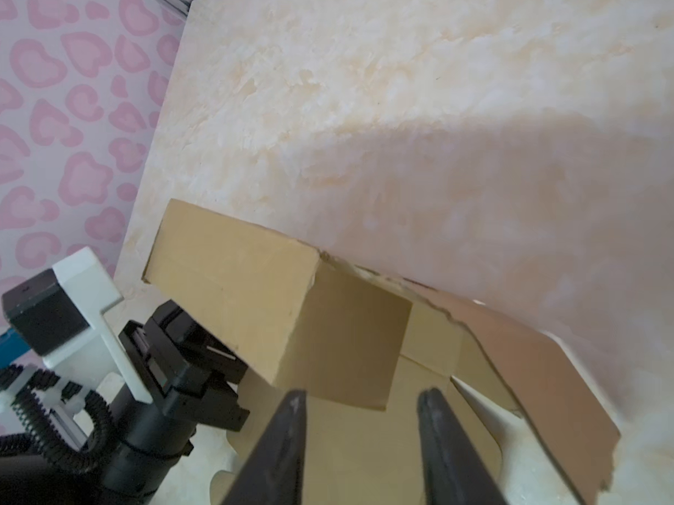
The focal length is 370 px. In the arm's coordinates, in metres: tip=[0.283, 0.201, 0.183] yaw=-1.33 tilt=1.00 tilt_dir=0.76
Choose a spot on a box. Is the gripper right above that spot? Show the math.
Box: pixel (353, 334)
Spot straight below the gripper: (530, 371)
Offset right in the image ~ -0.034 m
Offset up in the image ~ 0.019 m
Image right, in the arm's axes = (cos(yaw), sin(yaw)) = (cos(-1.33), sin(-1.33)) = (0.238, -0.971)
Image up, in the arm's axes = (-sin(yaw), cos(yaw)) = (0.971, 0.238)
Move = offset right * image right + offset up * image up = -0.034 * (0.238, -0.971) + 0.019 * (0.971, 0.238) = (0.010, 0.038) m
New position = tip + move = (0.283, 0.201) + (0.010, 0.038) = (0.293, 0.239) m
Length of the move = sqrt(0.010**2 + 0.038**2) = 0.039 m
Lined up (within 0.02 m)? 0.039 >= 0.02, so no
